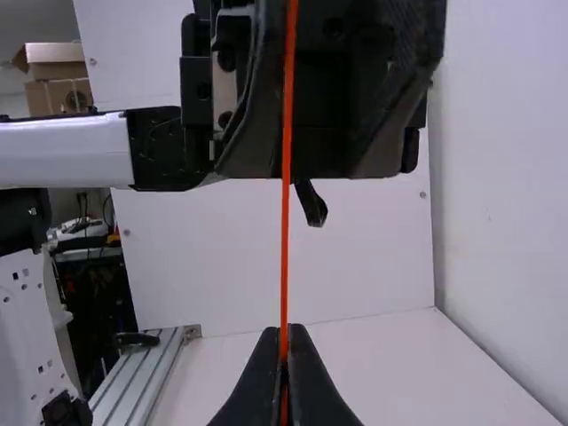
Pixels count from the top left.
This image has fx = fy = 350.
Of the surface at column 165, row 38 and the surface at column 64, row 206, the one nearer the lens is the surface at column 165, row 38.
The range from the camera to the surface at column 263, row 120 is 106mm.
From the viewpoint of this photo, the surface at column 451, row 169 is 810mm away.
